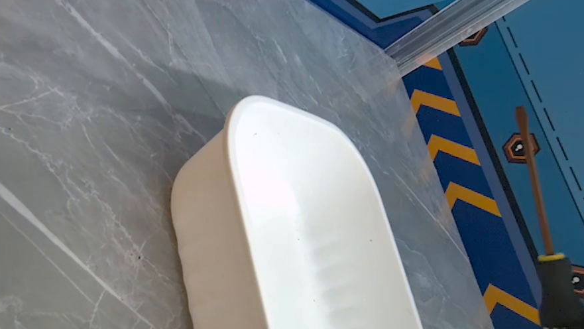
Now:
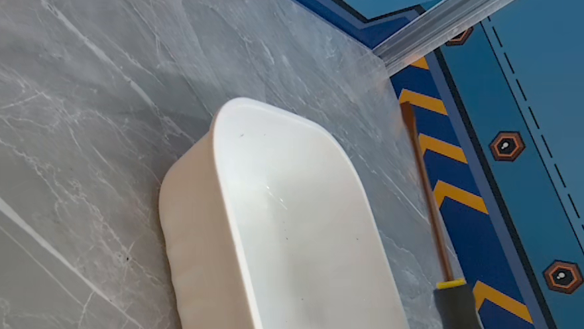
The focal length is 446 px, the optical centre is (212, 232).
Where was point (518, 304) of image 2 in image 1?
[531, 308]
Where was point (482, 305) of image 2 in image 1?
[496, 308]
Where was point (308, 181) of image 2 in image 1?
[322, 181]
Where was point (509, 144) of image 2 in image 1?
[523, 146]
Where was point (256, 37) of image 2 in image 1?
[268, 36]
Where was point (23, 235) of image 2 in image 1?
[35, 232]
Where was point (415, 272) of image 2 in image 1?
[427, 274]
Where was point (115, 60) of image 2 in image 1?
[128, 57]
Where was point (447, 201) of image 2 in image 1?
[459, 204]
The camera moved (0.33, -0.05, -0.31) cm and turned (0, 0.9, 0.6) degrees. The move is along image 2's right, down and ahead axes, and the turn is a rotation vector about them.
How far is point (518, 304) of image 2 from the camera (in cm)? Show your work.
In image 1: (531, 308)
Lens distortion: small
Corrected for the turn = (531, 308) rotated by (0, -0.9, -0.6) degrees = (521, 304)
Disparity in x = 521 − 518 = 3 px, too small to triangulate
Depth ≈ 69.4 cm
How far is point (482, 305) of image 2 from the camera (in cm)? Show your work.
In image 1: (496, 308)
Lens distortion: small
Corrected for the turn = (496, 308) rotated by (0, -0.9, -0.6) degrees = (487, 304)
Disparity in x = 487 − 482 = 5 px, too small to triangulate
Depth ≈ 72.8 cm
